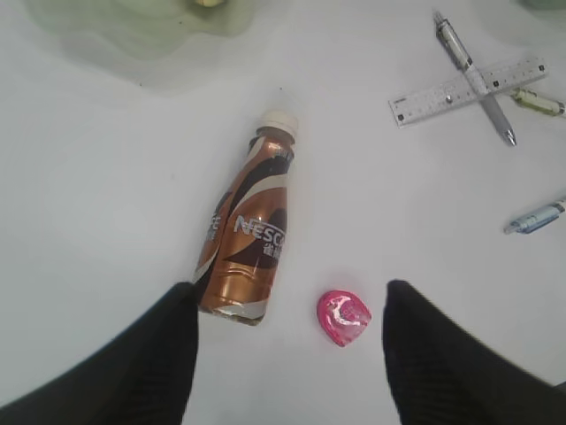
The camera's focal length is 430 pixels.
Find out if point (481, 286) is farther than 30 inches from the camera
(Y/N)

N

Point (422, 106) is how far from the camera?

About 16.0 inches

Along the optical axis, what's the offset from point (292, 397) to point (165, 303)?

About -9.4 inches

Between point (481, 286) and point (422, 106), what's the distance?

About 6.7 inches

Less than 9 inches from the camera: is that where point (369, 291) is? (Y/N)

N

